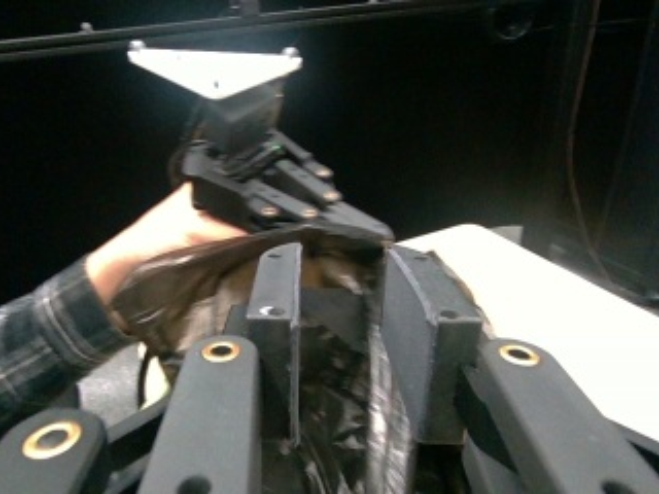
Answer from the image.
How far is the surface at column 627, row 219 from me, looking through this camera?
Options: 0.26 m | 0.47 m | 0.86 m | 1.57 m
1.57 m
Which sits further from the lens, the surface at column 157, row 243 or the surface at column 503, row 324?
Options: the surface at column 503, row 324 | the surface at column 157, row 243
the surface at column 503, row 324
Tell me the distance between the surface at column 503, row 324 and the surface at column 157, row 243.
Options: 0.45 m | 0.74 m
0.45 m
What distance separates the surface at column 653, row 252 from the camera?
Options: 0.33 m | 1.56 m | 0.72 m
1.56 m
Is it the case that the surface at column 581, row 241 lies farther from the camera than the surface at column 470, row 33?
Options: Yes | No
Yes
